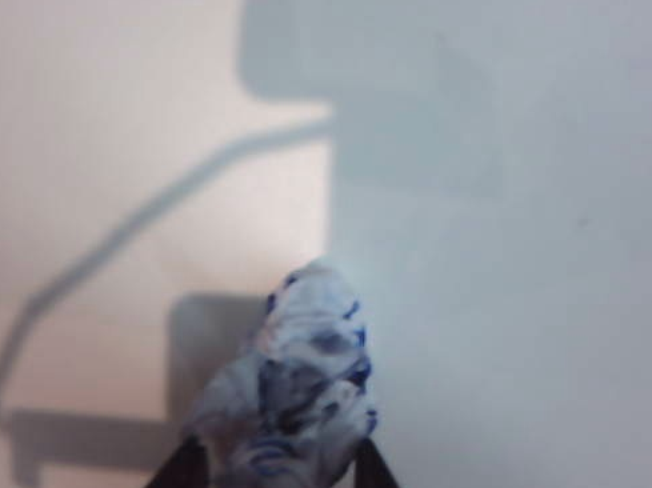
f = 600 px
Query: Estimate depth: the wad located at (290,404). A rough figure will do. Spell it out.
Result: four inches
Query: Find the distance between the spot at (630,30) and the camera. A rough figure will do. Spell it out.
Result: four inches
Query: Depth of the spot at (455,482) from the viewer? A rough figure will do. Spell it out.
Result: five inches
